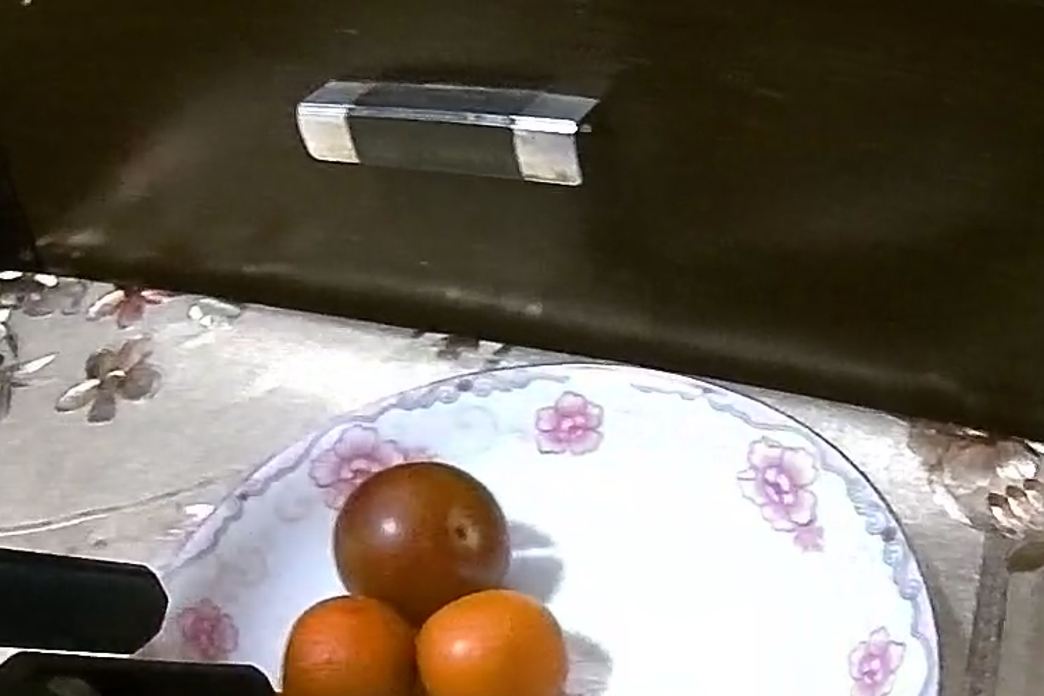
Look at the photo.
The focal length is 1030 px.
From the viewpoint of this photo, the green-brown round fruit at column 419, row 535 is 9 in away.
